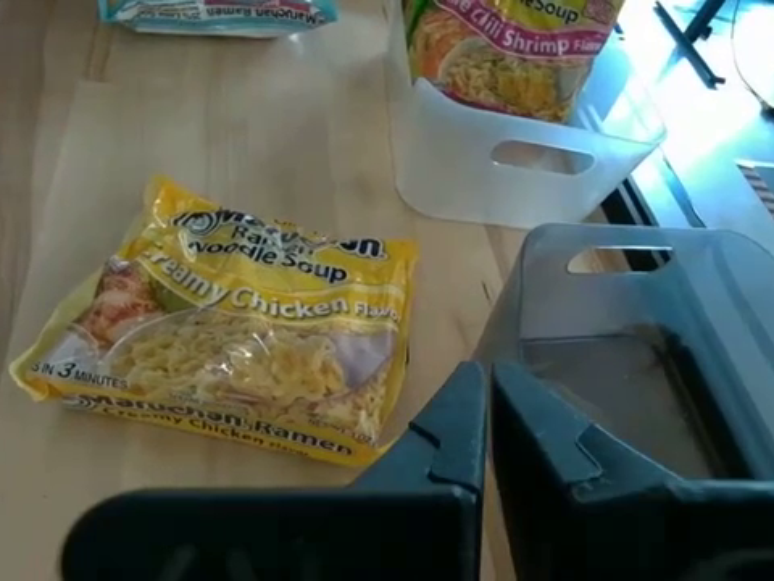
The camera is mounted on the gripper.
(1) the yellow packet seen at <229, 336> how wide
Solution: ~12.9 centimeters
